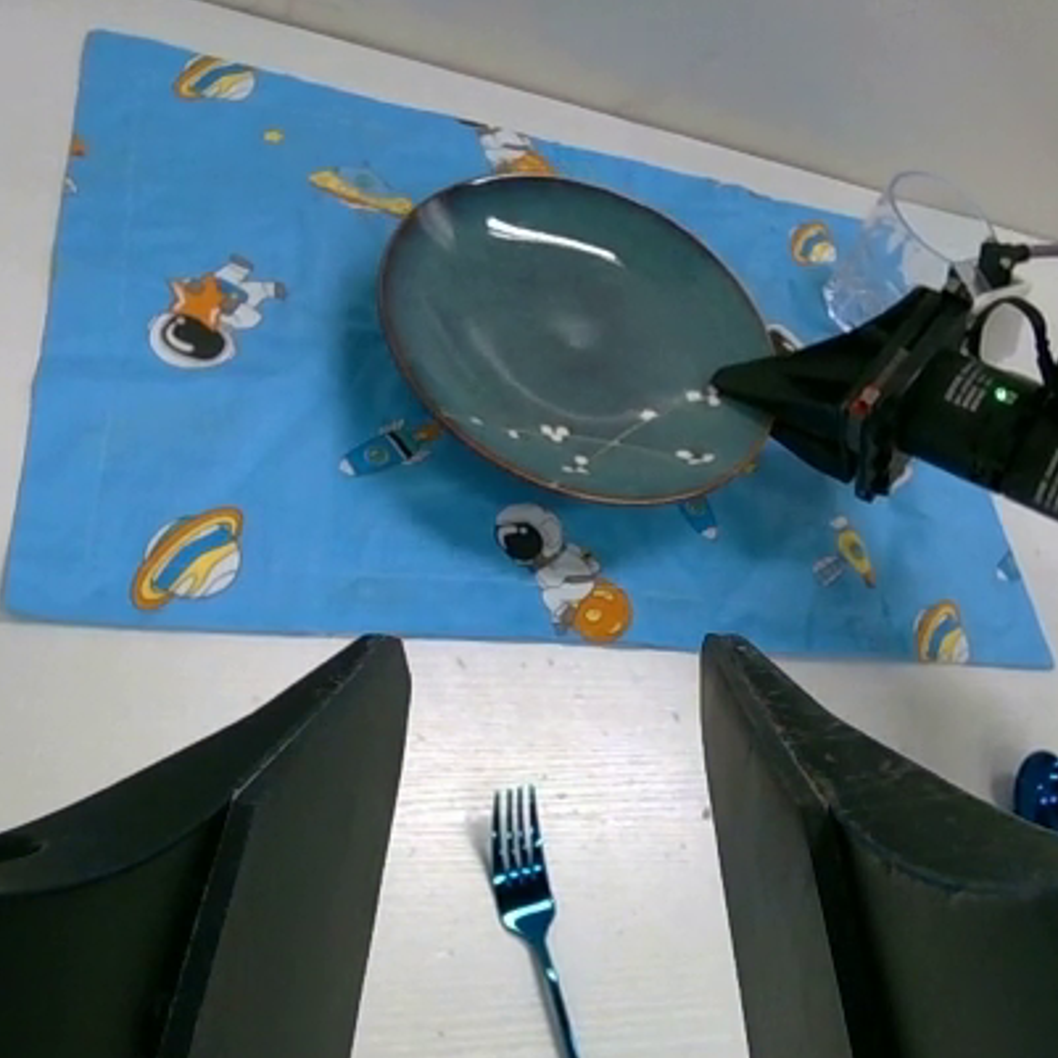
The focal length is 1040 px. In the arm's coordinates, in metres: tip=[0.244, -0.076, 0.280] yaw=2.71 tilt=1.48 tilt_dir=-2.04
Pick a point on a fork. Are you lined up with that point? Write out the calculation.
Fork: at (531, 908)
Spot straight below the gripper: (276, 986)
Gap right in the image ~ 0.094 m
Gap up in the image ~ 0.035 m
Image right, in the arm's axes = (cos(yaw), sin(yaw)) = (cos(2.71), sin(2.71)) = (-0.908, 0.418)
Image up, in the arm's axes = (-sin(yaw), cos(yaw)) = (-0.418, -0.908)
Move = gap right * image right + gap up * image up = 0.094 * (-0.908, 0.418) + 0.035 * (-0.418, -0.908) = (-0.100, 0.008) m
Goal = tip + move = (0.244, -0.076) + (-0.100, 0.008) = (0.144, -0.068) m
Distance to move = sqrt((-0.100)**2 + 0.008**2) = 0.100 m
Lined up (within 0.02 m)? 0.100 >= 0.02, so no
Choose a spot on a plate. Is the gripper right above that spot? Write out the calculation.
Plate: at (565, 336)
Spot straight below the gripper: (276, 986)
Gap right in the image ~ 0.097 m
Gap up in the image ~ 0.327 m
Image right, in the arm's axes = (cos(yaw), sin(yaw)) = (cos(2.71), sin(2.71)) = (-0.908, 0.418)
Image up, in the arm's axes = (-sin(yaw), cos(yaw)) = (-0.418, -0.908)
Move = gap right * image right + gap up * image up = 0.097 * (-0.908, 0.418) + 0.327 * (-0.418, -0.908) = (-0.225, -0.256) m
Goal = tip + move = (0.244, -0.076) + (-0.225, -0.256) = (0.019, -0.332) m
Distance to move = sqrt((-0.225)**2 + (-0.256)**2) = 0.341 m
Lined up (within 0.02 m)? 0.341 >= 0.02, so no
